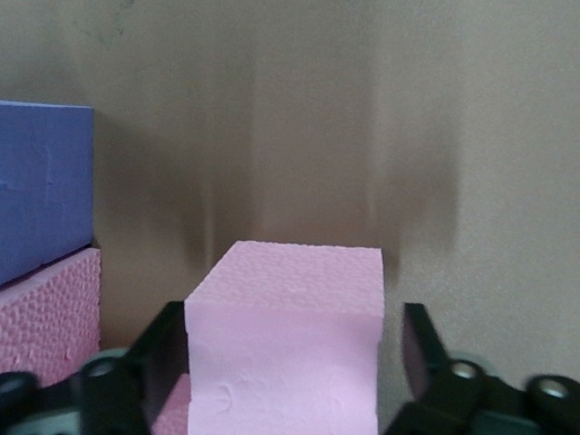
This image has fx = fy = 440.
Input: If x-coordinates increased from the right edge toward the left edge, would the pink foam cube at <286, 317> have a higher x-coordinate than the light blue block at <24, 152>?
Output: no
Input: To push the light blue block at <24, 152> out of the shot without it ever being centred, should the camera turn right or left?
Output: right
